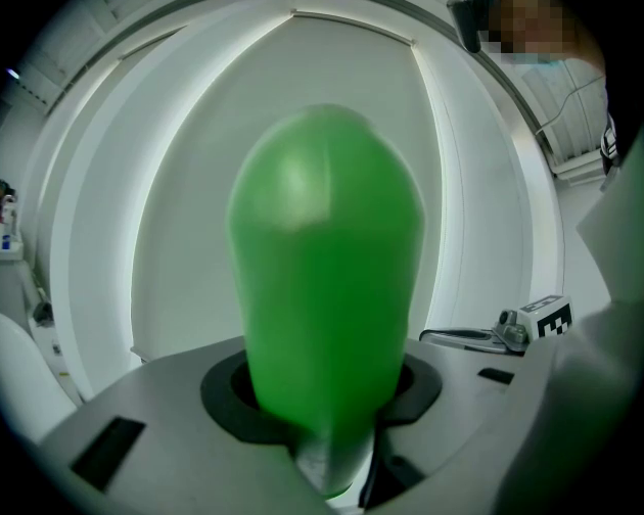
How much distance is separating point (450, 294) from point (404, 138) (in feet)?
1.481

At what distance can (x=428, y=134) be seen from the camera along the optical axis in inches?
14.46

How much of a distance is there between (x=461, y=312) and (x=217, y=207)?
1.987ft

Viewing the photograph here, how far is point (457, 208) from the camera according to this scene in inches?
12.92

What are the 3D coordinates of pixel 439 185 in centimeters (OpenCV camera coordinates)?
(34.1, -21.0, 36.2)

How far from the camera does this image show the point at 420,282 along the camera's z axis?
34.8 centimetres

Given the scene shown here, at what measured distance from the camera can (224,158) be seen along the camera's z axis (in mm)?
290

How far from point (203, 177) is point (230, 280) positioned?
250 mm

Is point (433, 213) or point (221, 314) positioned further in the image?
point (433, 213)

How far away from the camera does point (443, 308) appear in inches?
12.88

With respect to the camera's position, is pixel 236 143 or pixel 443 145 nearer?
pixel 236 143

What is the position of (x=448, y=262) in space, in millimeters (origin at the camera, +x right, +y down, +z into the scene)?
(331, 13, 339)

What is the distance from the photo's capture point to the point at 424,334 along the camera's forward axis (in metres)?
0.169

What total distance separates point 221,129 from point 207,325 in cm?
48.6

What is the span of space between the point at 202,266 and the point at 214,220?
0.334ft

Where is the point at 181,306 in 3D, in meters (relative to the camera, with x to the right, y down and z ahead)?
(-0.322, 0.112, 0.273)

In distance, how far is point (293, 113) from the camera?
0.958 feet

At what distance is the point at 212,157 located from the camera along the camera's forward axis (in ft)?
0.938

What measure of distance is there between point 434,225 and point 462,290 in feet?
0.597

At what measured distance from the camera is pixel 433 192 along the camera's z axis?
359 mm
